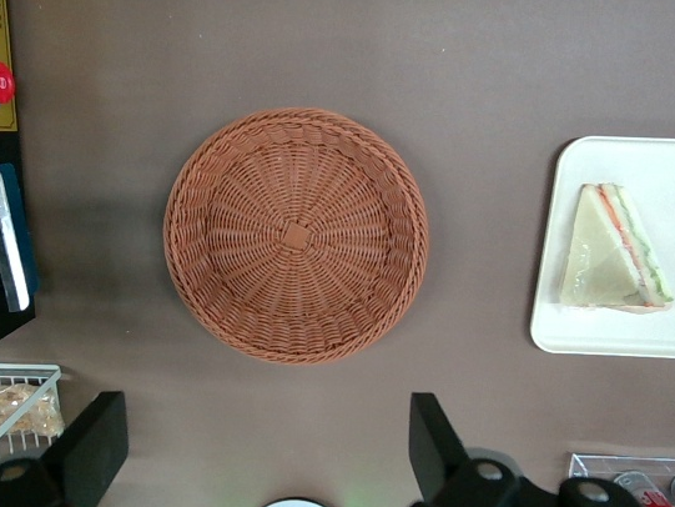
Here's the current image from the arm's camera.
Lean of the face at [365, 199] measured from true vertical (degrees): 88
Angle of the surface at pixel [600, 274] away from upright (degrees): 7
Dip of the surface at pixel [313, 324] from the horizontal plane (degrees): 42
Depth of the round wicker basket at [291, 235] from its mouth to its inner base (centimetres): 4.6
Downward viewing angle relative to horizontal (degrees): 74
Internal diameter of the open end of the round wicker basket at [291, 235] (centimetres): 26.8
